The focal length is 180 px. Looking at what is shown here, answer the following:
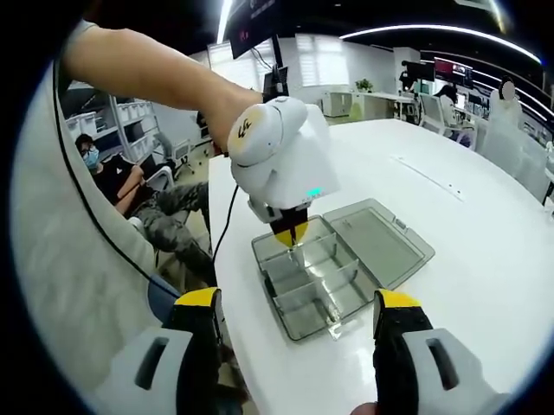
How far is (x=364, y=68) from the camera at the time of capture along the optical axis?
3.75 metres

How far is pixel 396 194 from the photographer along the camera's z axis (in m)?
0.37

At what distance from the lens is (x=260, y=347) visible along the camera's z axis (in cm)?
18.0

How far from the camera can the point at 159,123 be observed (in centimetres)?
283.3

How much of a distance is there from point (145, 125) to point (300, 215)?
12.484 feet

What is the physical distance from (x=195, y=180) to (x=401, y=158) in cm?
275.5

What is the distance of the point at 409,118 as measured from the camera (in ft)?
10.10

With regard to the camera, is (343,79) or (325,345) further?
(343,79)

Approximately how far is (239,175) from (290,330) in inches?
7.78

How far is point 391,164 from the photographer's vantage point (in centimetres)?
48.7

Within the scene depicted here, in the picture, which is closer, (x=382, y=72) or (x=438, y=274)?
(x=438, y=274)

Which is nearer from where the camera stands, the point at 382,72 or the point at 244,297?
the point at 244,297

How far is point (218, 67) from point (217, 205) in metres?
4.25

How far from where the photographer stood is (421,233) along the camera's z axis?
0.906 ft

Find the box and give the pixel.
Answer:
(320, 277)

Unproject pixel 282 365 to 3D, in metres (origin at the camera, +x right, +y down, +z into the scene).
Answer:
(-0.010, 0.186, 0.158)

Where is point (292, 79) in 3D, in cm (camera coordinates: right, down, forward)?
(3.2, -324.6, 367.9)

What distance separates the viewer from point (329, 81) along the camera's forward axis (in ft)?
12.76
